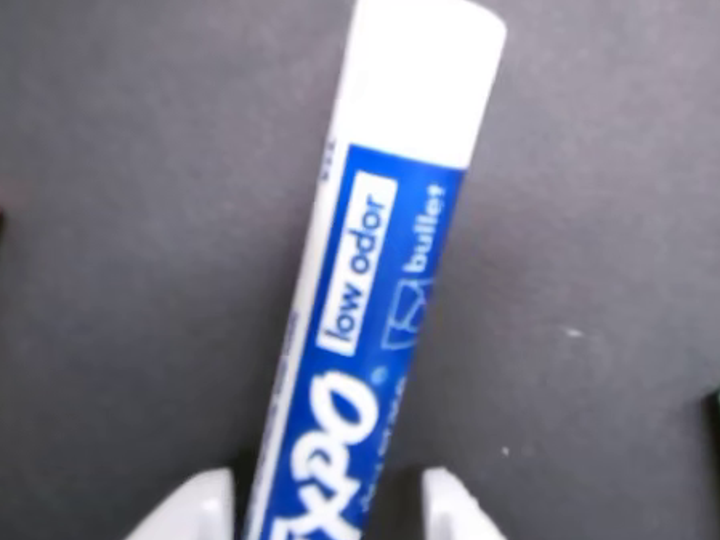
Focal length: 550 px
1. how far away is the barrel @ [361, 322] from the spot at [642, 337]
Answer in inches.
1.7
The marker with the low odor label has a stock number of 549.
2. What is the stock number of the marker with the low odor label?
The marker's stock number is 549.
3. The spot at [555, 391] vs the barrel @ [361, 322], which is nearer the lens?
barrel @ [361, 322]
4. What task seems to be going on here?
Picking up a marker
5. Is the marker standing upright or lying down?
The marker is lying down on its side.
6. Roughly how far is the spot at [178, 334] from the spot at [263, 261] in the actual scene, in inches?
0.7
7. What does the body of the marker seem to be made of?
Plastic
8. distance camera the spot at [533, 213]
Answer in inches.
3.0
